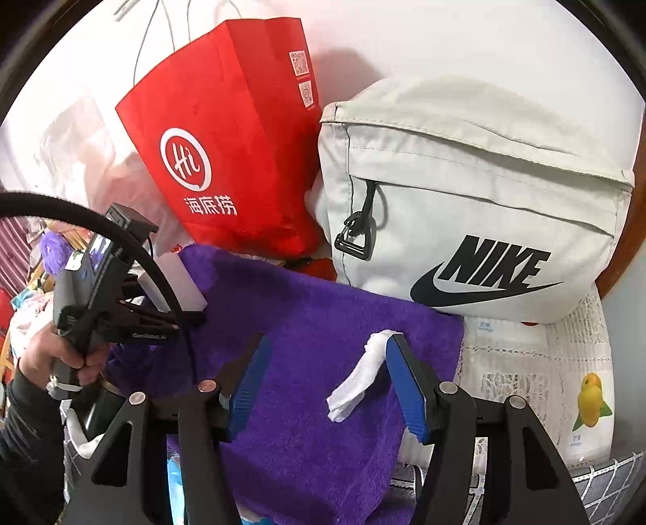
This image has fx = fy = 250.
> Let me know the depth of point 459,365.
0.193 meters, roughly.
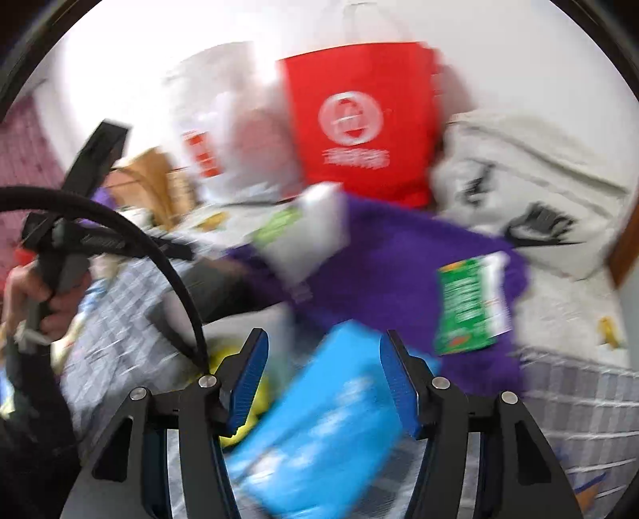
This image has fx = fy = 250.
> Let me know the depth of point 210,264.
0.268 meters, roughly.
